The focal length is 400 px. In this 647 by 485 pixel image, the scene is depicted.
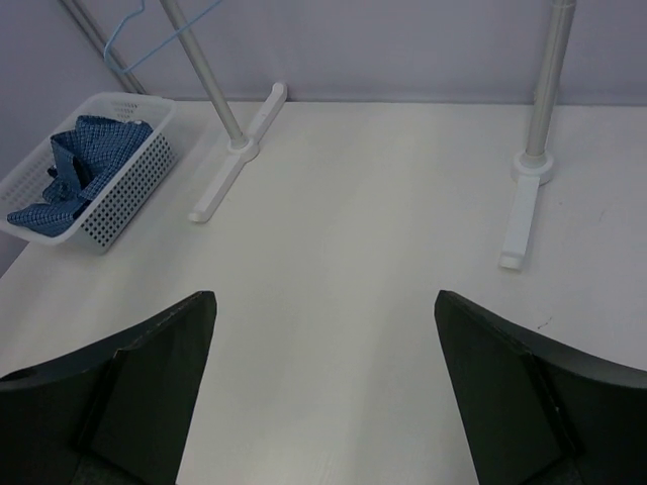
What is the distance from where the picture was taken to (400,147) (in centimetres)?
69.4

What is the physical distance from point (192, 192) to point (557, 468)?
0.761m

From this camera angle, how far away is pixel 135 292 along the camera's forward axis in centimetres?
65.2

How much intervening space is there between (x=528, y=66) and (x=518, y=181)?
22.6cm

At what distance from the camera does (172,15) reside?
1.813 feet

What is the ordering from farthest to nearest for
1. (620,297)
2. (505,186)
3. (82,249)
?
1. (82,249)
2. (505,186)
3. (620,297)

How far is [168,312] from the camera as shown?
0.119m

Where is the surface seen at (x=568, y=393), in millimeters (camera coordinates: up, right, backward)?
(-25, 42, -68)

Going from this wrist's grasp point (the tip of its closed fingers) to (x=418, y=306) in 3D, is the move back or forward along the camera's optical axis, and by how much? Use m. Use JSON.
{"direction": "forward", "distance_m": 0.377}

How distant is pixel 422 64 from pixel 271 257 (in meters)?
0.438

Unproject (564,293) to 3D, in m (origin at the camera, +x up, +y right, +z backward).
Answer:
(-0.058, 0.296, -0.491)

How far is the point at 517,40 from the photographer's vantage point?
622 mm

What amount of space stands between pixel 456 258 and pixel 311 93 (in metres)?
0.498

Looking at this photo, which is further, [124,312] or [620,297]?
[124,312]

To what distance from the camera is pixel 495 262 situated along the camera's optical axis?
0.535 meters

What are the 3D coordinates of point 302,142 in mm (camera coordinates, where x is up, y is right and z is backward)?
(199, -48, -759)

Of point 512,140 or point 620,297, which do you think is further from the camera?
point 512,140

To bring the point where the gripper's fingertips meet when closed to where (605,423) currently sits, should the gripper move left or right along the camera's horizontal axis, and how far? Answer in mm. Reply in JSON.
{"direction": "right", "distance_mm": 44}

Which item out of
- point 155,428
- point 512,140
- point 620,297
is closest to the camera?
point 155,428

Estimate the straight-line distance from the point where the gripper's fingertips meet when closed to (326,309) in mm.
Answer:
411

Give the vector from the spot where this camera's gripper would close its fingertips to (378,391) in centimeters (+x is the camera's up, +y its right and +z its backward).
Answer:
(-15.6, 6.4, -32.9)

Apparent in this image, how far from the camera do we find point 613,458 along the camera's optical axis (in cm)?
6.0

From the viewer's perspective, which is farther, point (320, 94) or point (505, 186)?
point (320, 94)

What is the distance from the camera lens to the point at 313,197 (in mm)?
675

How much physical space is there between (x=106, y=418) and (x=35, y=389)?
21 mm

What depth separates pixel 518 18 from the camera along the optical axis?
1.949 ft

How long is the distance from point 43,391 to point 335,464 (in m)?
0.447
